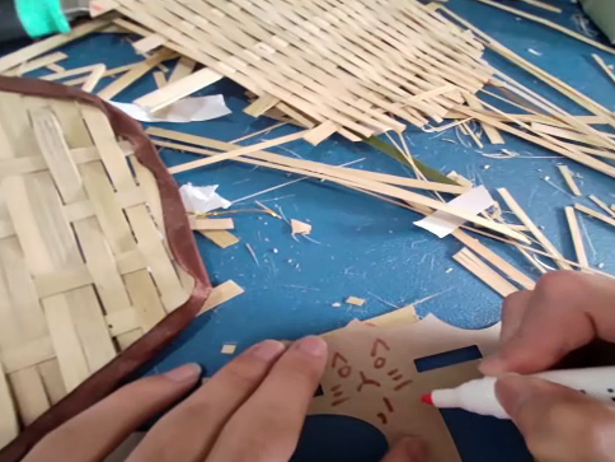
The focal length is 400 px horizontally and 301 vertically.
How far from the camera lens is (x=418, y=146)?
0.218 meters

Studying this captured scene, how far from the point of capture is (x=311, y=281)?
0.165 meters

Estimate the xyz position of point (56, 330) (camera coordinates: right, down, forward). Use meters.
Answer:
(-0.082, 0.043, 0.134)

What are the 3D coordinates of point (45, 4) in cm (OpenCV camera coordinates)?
(-12.0, -13.7, 19.5)

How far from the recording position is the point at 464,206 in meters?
0.194

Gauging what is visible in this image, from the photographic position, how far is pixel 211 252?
165 mm

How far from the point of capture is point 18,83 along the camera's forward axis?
162mm

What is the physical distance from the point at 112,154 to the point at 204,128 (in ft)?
0.173

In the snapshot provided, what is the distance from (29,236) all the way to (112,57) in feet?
0.448

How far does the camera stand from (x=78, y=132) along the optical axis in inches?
6.34

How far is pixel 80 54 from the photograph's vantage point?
0.686ft

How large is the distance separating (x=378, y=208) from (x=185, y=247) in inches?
3.63

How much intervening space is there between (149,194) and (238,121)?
78 mm

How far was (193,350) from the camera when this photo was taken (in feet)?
0.472

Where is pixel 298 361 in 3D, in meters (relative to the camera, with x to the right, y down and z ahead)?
(-0.003, 0.058, 0.132)

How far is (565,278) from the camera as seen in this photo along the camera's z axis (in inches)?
4.16

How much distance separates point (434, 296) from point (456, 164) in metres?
0.100
